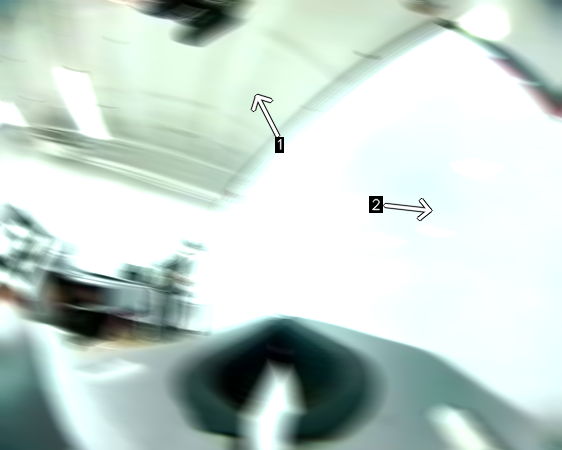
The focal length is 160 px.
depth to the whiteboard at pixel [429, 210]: 0.12 metres
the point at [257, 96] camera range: 2.00 metres
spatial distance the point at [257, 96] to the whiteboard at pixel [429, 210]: 2.67 metres
